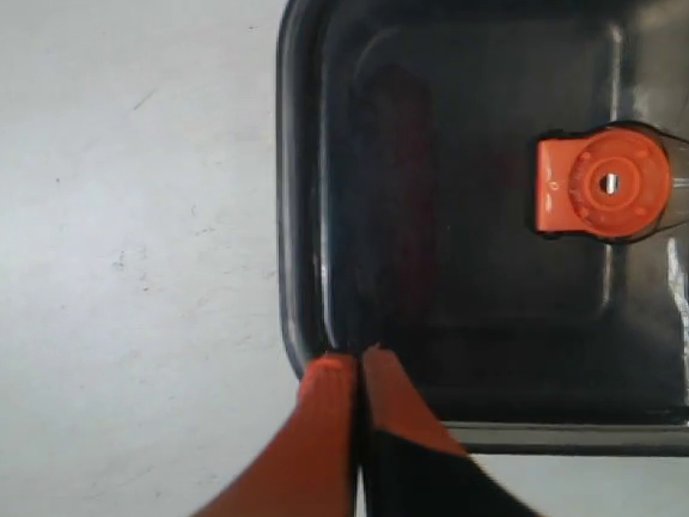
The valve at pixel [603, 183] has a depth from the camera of 172mm.
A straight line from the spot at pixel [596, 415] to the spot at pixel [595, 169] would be 78mm long.
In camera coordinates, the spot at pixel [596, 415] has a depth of 189mm.
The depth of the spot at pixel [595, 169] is 171mm.
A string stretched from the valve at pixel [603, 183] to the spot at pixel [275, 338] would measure 144mm.
